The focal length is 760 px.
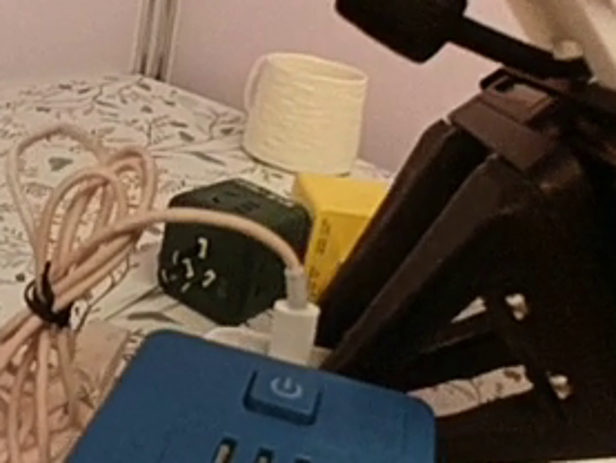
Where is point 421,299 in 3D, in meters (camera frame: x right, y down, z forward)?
(0.022, 0.013, 0.144)

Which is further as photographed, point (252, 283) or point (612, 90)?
point (252, 283)

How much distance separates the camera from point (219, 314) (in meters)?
0.385

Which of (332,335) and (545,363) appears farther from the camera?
(332,335)

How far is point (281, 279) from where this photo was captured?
1.296 feet

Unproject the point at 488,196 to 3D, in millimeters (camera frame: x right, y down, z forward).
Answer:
(33, -7, 139)

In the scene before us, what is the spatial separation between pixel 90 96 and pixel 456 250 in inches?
25.43

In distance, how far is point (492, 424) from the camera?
15.6 centimetres

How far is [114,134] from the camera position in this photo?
63.1cm

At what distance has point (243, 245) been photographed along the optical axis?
36.5 cm

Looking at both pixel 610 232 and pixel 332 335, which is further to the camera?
pixel 332 335

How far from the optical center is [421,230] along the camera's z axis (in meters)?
0.178

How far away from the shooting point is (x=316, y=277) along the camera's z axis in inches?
16.50

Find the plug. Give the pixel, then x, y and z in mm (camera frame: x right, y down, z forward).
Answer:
(296, 328), at (-2, 21, 168)

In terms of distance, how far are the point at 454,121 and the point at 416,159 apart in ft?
0.043

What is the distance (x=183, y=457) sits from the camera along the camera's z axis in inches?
4.50

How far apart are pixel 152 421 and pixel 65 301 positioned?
0.059 metres

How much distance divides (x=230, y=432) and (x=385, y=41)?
0.077m
